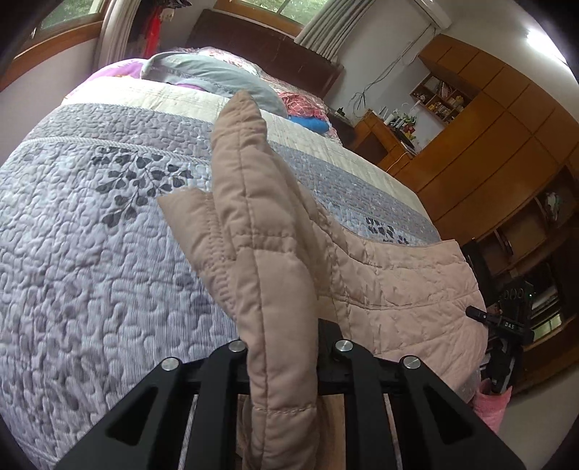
<question>Q: distance between pixel (401, 217) and the tan quilted jacket @ (253, 231)?
(A) 8.4 cm
(B) 71.1 cm
(C) 17.1 cm
(D) 34.9 cm</question>
<answer>(B) 71.1 cm</answer>
<question>Say the depth of pixel (363, 171).
(A) 72.5 cm
(B) 106.7 cm
(C) 33.4 cm
(D) 49.2 cm</question>
<answer>(A) 72.5 cm</answer>
<question>Need to know the nearer one: the tan quilted jacket @ (253, 231) or pixel (401, 217).
(A) the tan quilted jacket @ (253, 231)
(B) pixel (401, 217)</question>
<answer>(A) the tan quilted jacket @ (253, 231)</answer>
